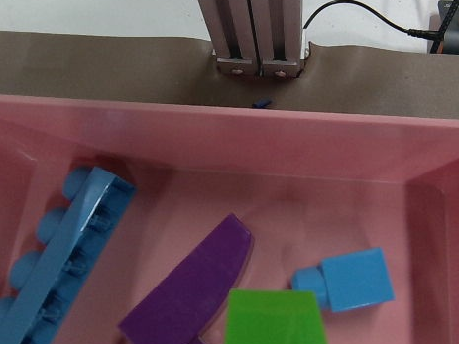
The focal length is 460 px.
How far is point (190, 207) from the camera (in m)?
0.328
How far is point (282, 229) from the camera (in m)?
0.318
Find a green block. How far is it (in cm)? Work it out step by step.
Location: (278, 327)
Endpoints: (225, 327), (323, 327)
Apparent size = 323 − 225 = 98 px
Actual size ≈ 3.0 cm
Distance = focal length × actual size / apparent size = 460 × 3.0 / 98 = 14.1 cm
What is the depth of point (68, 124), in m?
0.277
